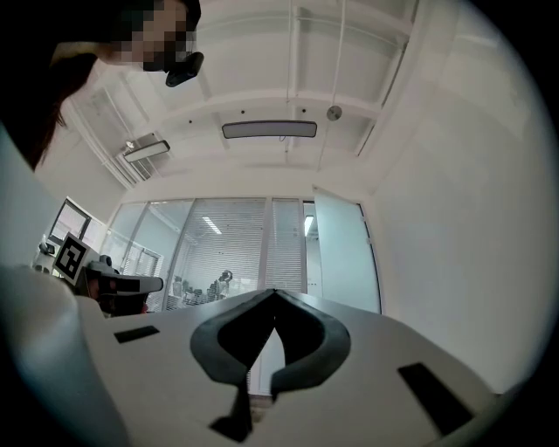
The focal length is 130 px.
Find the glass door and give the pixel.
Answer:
(345, 261)

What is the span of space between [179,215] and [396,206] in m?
3.045

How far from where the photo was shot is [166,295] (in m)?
1.180

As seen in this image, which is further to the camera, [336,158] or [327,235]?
[336,158]

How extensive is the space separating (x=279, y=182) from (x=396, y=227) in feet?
5.665

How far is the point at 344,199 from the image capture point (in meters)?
1.724

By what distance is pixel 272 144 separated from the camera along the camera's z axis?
241.8cm

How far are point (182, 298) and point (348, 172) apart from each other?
121.61 inches

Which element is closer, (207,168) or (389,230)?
(389,230)

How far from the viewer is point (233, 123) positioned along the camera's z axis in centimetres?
134.4

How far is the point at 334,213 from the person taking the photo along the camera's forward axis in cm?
145.8

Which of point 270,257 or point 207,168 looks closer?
point 270,257

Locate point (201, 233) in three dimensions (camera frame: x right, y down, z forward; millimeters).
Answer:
(-1013, 127, 1569)

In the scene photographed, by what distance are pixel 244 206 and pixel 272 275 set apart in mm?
983

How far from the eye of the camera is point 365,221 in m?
1.651

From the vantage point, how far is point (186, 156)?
2520 mm

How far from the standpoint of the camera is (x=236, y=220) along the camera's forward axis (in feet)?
5.447

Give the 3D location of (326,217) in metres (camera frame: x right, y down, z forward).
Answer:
(0.498, -0.064, 1.354)
